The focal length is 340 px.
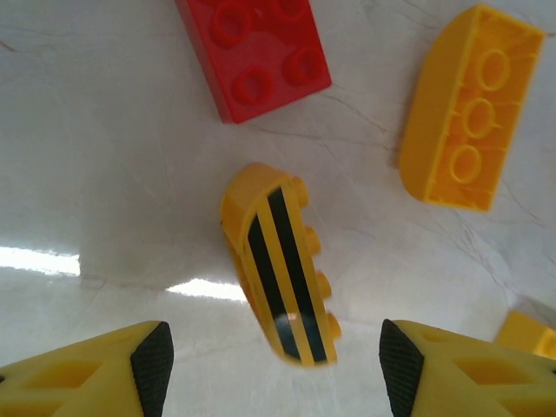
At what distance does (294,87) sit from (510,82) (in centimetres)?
8.0

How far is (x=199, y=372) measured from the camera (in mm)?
129

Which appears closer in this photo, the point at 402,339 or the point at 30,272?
the point at 402,339

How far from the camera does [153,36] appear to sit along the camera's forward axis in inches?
3.85

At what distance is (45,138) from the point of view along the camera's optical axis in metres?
0.096

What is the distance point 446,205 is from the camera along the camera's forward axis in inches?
4.65

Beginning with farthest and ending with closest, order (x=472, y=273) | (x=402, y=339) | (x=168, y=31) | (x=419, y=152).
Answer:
1. (x=472, y=273)
2. (x=419, y=152)
3. (x=168, y=31)
4. (x=402, y=339)

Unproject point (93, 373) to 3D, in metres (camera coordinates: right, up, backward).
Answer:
(-0.036, -0.033, -0.067)

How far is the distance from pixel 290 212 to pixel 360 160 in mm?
52

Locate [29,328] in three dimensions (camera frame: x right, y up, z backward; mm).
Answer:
(-77, -38, -106)

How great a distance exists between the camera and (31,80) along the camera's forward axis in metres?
0.091

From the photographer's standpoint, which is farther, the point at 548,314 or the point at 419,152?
the point at 548,314

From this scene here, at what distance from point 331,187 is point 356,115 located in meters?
0.028

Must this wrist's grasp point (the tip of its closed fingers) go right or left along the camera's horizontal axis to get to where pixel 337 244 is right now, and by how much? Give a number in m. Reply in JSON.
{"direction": "right", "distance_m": 0.025}

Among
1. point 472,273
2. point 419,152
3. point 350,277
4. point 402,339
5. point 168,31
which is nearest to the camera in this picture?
point 402,339

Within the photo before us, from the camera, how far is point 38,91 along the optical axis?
9.2 centimetres

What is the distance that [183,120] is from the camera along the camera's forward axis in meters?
0.106

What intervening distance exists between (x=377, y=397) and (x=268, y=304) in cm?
10.6

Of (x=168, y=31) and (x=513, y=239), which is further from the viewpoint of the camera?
(x=513, y=239)

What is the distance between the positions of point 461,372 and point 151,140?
0.098m

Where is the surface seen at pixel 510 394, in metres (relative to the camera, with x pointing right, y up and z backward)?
(0.039, -0.031, -0.056)

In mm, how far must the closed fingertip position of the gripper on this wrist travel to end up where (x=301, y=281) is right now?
17

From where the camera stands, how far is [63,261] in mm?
105

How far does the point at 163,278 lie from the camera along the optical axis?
11.6 cm

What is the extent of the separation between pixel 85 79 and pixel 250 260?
0.069m

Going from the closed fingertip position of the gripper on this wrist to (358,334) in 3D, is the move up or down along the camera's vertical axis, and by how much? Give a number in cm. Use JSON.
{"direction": "down", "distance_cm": 2.0}

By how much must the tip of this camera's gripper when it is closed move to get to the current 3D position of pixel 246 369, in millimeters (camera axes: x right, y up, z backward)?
(-11, -28, -42)
